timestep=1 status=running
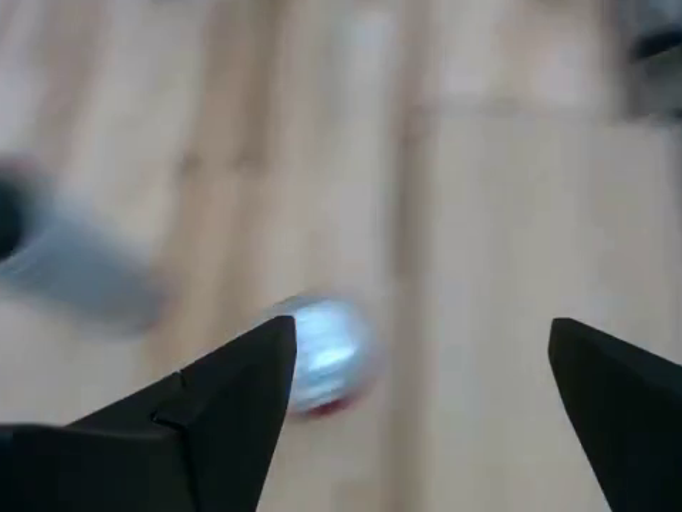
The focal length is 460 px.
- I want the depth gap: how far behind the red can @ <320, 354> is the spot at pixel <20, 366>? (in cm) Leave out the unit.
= 13.6
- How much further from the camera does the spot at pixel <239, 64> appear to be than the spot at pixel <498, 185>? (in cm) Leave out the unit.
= 9.6
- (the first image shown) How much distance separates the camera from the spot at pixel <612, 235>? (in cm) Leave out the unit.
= 31.6
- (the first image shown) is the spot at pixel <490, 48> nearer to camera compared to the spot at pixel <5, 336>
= no
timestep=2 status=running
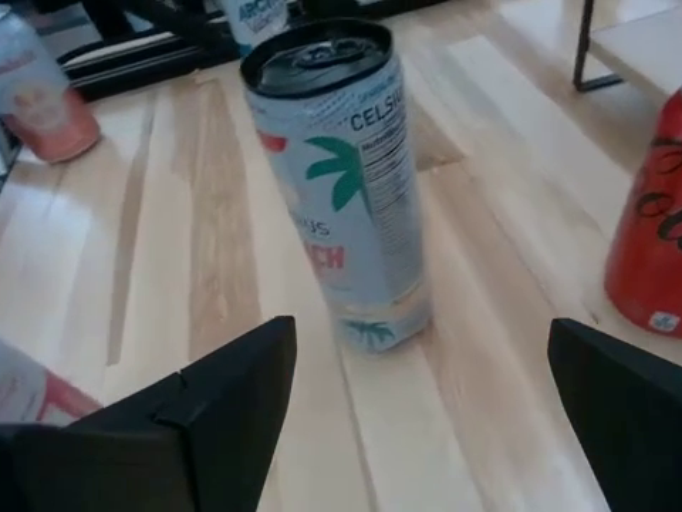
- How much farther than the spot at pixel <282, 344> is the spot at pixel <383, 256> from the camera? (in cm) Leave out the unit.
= 9.9
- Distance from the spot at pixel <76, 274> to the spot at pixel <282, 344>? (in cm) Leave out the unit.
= 32.0
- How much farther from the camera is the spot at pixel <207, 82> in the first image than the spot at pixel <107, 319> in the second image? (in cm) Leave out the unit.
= 10.1
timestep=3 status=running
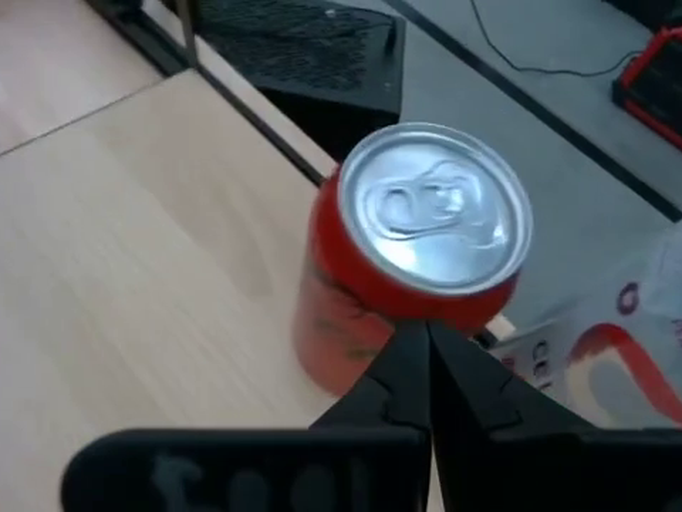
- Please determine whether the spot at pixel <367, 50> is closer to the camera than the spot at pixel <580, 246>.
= yes
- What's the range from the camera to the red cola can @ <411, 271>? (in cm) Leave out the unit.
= 11.6
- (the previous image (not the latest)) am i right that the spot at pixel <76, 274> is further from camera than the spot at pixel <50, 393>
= yes
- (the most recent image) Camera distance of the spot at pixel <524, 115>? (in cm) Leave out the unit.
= 160.0
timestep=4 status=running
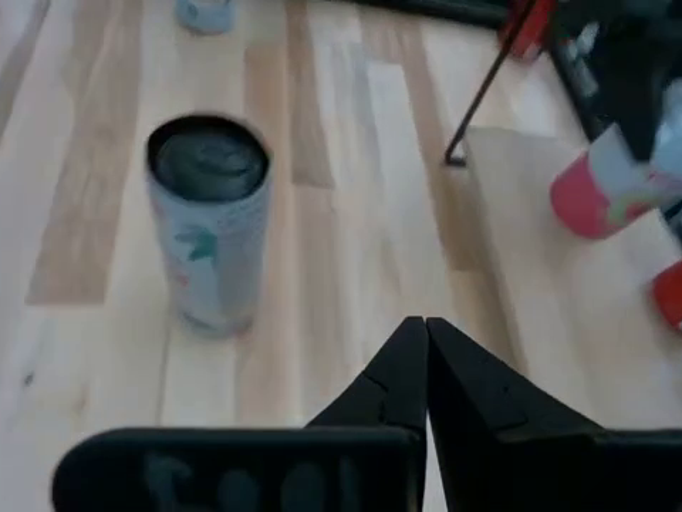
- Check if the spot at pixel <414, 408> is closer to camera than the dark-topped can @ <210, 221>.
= yes
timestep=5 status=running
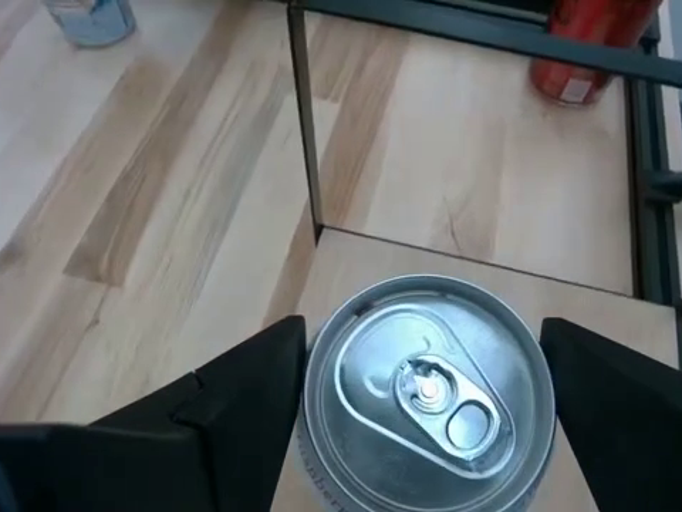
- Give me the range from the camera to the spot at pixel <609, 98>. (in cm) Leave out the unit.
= 33.4
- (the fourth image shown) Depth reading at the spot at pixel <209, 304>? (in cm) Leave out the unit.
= 28.0
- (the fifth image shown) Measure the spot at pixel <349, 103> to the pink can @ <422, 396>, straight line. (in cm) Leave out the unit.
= 27.3
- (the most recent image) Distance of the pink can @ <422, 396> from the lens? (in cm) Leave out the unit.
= 10.0
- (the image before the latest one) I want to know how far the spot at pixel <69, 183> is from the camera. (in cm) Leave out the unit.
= 37.1
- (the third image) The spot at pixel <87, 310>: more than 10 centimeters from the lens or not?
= yes
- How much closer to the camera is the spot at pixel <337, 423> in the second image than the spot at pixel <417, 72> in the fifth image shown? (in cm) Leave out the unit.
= 11.0
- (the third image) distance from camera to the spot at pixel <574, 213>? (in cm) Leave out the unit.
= 142.6
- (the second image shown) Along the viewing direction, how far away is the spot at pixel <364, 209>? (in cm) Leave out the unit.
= 17.4
